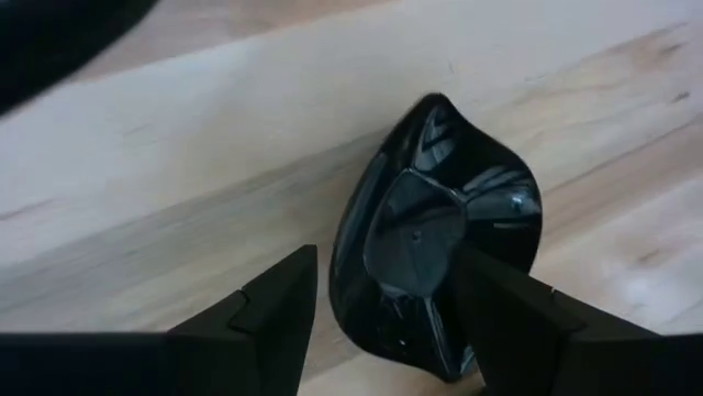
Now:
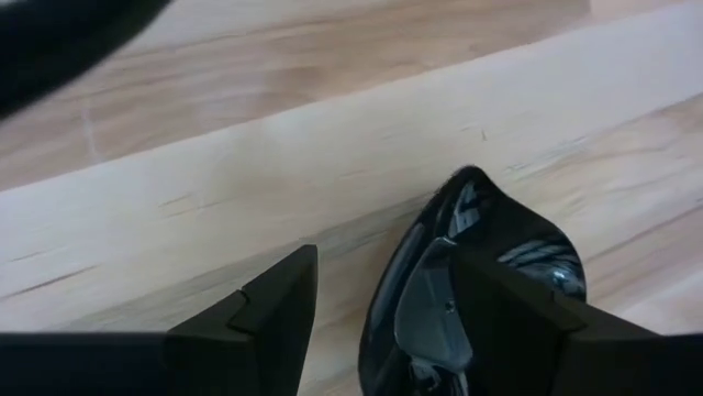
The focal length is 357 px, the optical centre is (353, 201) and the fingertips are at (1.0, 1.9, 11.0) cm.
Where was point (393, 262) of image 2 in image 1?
[359, 193]
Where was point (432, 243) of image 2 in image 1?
[399, 175]
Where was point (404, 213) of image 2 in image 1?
[372, 145]
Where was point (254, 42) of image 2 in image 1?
out of view
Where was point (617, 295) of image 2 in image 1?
[574, 225]
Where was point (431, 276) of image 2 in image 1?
[397, 205]
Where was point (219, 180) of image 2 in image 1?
[179, 112]
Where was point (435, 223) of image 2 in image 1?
[399, 152]
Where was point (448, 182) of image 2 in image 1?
[412, 109]
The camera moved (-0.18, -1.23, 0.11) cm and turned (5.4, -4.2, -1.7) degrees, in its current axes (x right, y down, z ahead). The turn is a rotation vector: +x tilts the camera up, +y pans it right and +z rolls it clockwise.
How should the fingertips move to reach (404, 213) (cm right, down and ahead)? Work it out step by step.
Match in image 1: (372, 145)
Lens distortion: small
Without the rotation = (372, 145) rotated by (-5.4, 4.2, 1.7) degrees = (399, 180)
Parallax in y = 180 - 213 = -33 px
Pixels from centre = 180 - 201 = -21 px
Depth = (focal length · move down - pixels from centre · move ahead) / parallax = (357 · (-1.23) - (-21) · 0.11) / (-33) = (-439.11 - (-2.31)) / (-33) = -436.8 / (-33) = 13.2 cm
Right of the camera = (x - centre x) · depth / focal length = (404 - 353) · 13.2 / 357 = 1.9 cm
Down from the camera = (y - centre y) · depth / focal length = (213 - 201) · 13.2 / 357 = 0.4 cm
Offset = (right, down, depth) - fingertips = (1.9, 0.4, 13.2) - (1.0, 1.9, 11.0) = (0.9, -1.5, 2.2) cm
Would the fingertips close on that exact spot? no
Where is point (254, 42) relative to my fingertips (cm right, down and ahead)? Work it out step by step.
Match in image 1: out of view, so can't triangulate
Depth ≈ 11.8 cm
Right of the camera = (x - centre x) · depth / focal length = (254 - 353) · 11.8 / 357 = -3.3 cm
Down from the camera = (y - centre y) · depth / focal length = (42 - 201) · 11.8 / 357 = -5.3 cm
Offset = (right, down, depth) - fingertips = (-3.3, -5.3, 11.8) - (1.0, 1.9, 11.0) = (-4.3, -7.2, 0.8) cm
Would the fingertips close on that exact spot? no
